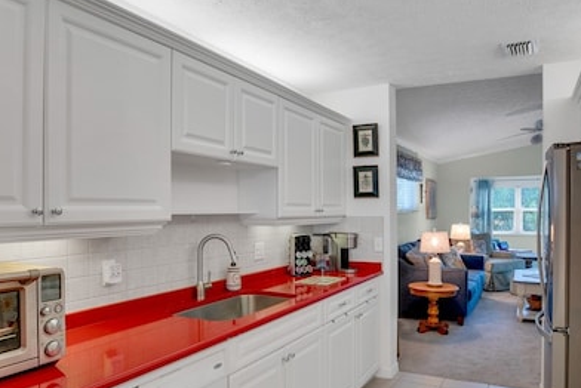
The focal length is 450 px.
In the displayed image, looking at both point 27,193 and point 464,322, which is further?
point 464,322

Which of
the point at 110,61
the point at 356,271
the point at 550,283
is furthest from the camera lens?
the point at 356,271

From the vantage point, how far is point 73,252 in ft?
6.45

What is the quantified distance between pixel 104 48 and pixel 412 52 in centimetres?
200

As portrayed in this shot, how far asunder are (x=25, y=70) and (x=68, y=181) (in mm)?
371

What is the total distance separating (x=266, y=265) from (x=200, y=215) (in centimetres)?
80

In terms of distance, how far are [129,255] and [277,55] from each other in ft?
5.38

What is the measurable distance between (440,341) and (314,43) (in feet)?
10.9

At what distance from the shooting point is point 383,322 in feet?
11.9

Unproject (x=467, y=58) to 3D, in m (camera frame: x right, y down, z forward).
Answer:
(1.21, -0.92, 3.06)

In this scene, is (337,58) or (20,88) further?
(337,58)

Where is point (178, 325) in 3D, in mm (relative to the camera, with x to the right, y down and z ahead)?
(-507, 600, 2032)

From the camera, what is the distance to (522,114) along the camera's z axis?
18.5ft

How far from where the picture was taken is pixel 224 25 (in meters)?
2.57

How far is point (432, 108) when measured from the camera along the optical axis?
501 cm

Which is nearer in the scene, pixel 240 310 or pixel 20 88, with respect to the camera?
pixel 20 88

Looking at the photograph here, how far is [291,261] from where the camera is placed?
137 inches

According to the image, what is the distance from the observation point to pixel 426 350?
14.0ft

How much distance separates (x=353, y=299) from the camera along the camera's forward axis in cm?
313

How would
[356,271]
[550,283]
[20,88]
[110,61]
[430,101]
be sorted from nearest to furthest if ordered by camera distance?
[20,88]
[110,61]
[550,283]
[356,271]
[430,101]

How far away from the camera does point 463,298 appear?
519cm

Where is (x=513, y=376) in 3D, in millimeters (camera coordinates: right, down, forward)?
(1861, 1528, 3596)

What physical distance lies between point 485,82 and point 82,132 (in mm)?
3573
